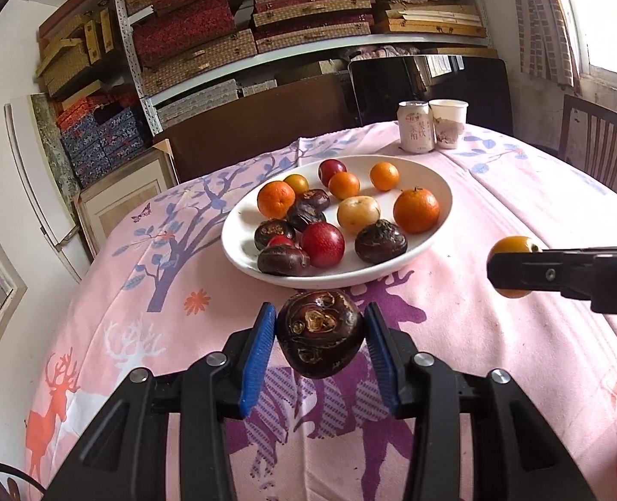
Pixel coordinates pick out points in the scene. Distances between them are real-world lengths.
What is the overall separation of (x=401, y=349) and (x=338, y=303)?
38 mm

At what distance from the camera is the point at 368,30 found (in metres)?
0.888

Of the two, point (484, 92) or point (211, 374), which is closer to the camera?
point (211, 374)

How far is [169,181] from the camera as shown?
1.045 m

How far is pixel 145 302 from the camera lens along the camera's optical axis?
0.881ft

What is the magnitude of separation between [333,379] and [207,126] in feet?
3.850

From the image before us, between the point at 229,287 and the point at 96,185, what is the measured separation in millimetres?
1275

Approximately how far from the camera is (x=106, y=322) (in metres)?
0.249

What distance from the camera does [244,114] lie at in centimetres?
103.1

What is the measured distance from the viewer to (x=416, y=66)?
914mm

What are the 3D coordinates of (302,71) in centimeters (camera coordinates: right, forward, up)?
(-3.6, 105.7, 85.7)

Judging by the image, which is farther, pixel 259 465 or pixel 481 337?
pixel 481 337

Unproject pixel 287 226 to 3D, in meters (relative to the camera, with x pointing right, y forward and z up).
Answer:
(-0.021, 0.271, 0.025)

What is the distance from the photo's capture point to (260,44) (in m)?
0.875

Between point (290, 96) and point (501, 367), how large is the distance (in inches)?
46.72

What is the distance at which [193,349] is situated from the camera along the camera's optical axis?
0.204m

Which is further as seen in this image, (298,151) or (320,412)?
(298,151)

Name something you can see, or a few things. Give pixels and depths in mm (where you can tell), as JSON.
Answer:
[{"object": "wooden chair", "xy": [598, 151]}, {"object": "drink can", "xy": [416, 127], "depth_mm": 391}, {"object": "white oval plate", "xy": [439, 187], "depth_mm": 263}, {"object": "paper cup", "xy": [448, 123], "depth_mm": 374}, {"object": "dark brown water chestnut", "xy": [319, 334]}]
